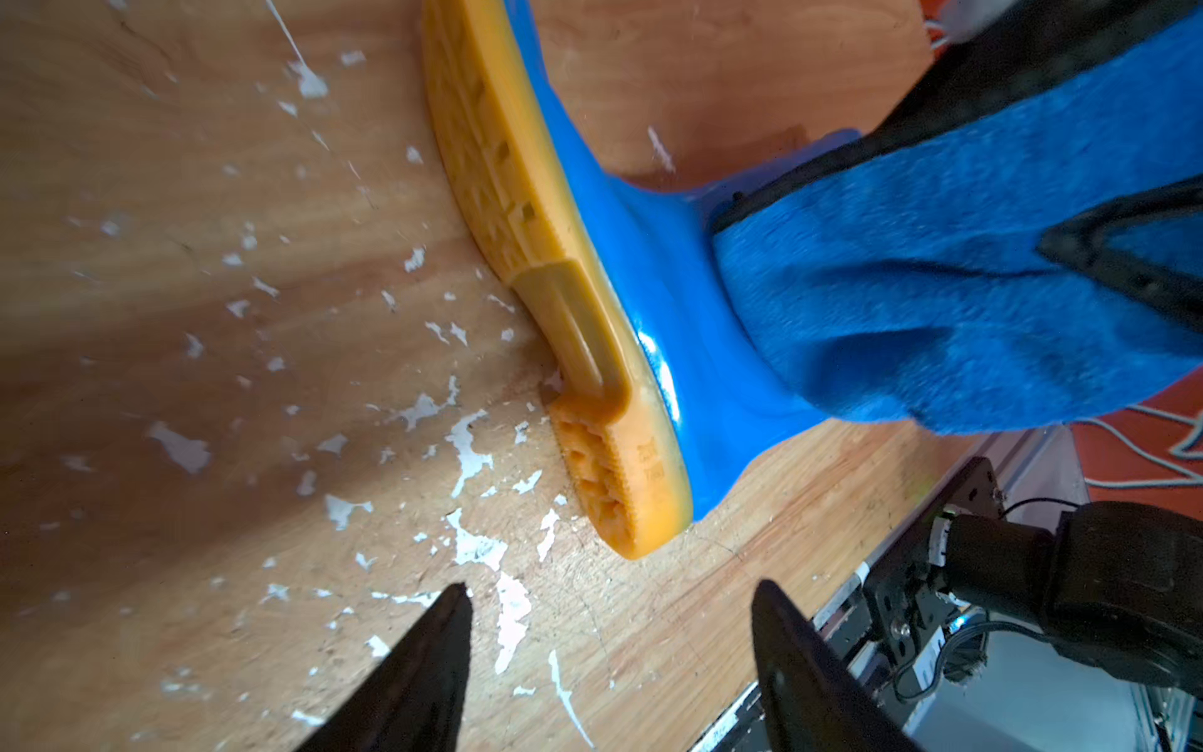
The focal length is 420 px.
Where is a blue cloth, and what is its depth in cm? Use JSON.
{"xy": [904, 306], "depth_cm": 16.2}
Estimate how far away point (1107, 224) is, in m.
0.12
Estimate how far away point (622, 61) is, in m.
0.25
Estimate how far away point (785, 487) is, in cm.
27.4
